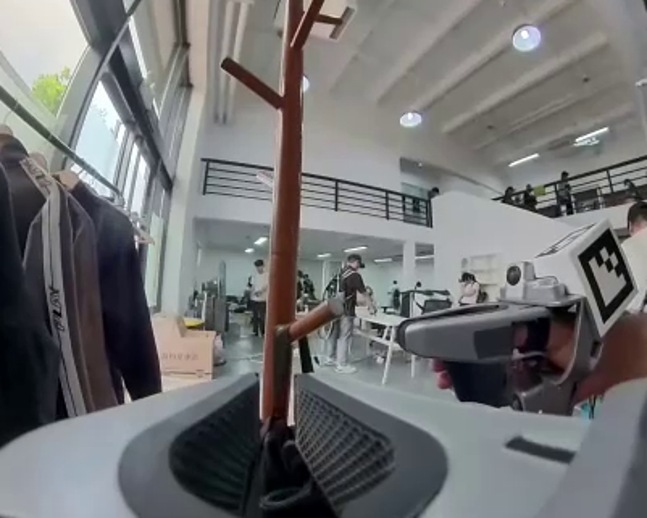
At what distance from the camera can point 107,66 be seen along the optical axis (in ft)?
2.899

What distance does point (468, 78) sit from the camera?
178.43 inches

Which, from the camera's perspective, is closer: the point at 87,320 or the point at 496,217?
the point at 87,320

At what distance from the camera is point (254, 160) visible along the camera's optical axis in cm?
475.4

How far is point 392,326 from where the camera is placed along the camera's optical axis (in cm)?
284.0

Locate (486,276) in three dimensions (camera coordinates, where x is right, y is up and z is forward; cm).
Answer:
(349.5, -37.0, 491.8)

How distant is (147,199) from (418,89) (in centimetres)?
617.9

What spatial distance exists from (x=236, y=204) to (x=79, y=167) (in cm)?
427.7

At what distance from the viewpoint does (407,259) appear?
20.517 ft

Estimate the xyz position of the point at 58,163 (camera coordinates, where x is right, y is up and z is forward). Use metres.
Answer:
(-1.203, 0.462, 0.682)

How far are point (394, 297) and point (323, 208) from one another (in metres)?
2.799

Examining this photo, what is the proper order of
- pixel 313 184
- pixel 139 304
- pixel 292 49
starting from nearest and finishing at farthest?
pixel 292 49 < pixel 139 304 < pixel 313 184

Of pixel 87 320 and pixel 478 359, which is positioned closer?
pixel 478 359

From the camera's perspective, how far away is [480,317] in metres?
0.158

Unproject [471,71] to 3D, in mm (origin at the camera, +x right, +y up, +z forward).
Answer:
(3309, 3873, 4182)

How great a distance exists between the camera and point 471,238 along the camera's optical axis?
5.482 metres

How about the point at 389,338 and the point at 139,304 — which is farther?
the point at 389,338

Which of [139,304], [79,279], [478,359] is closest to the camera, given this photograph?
[478,359]

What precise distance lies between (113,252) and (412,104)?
23.223 ft

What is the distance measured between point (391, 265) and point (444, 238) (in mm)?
1542

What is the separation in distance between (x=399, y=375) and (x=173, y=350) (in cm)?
277.0

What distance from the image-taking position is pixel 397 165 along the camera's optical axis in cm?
619.1

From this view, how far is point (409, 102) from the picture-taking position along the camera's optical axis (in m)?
5.591
